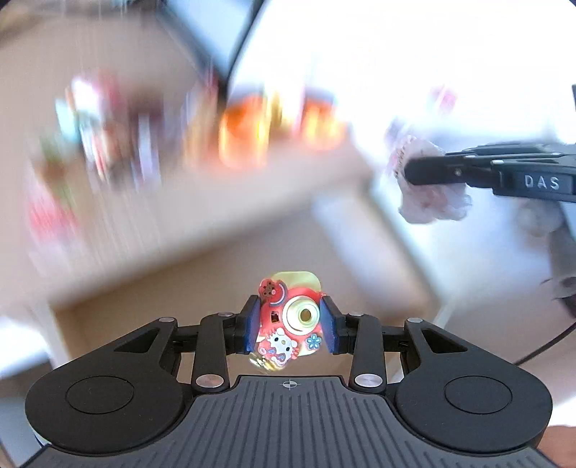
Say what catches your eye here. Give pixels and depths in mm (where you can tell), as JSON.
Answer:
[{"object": "wrapper", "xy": [428, 205]}, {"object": "wooden tabletop", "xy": [223, 208], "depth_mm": 222}]

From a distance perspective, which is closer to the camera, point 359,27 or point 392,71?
point 359,27

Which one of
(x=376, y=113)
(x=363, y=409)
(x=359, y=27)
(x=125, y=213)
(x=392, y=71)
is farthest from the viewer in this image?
(x=376, y=113)

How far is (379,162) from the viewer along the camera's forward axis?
36.1cm

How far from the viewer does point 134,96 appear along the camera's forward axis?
23.2 cm

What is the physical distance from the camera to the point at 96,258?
0.503 ft

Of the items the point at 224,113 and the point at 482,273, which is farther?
the point at 482,273

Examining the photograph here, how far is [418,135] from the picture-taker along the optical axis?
0.301 metres

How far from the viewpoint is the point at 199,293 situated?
11.51 inches

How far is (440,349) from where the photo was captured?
0.244 feet

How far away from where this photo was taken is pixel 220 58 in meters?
0.233

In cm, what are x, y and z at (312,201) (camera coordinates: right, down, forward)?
(2.4, -3.9, 28.9)

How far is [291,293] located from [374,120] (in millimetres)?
311

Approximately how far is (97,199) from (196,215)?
0.085 metres

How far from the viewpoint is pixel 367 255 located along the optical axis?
38.4 centimetres

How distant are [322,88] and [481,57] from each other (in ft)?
0.737

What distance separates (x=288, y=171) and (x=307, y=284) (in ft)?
0.565

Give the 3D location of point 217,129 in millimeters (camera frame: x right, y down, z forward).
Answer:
(-73, -109, 249)
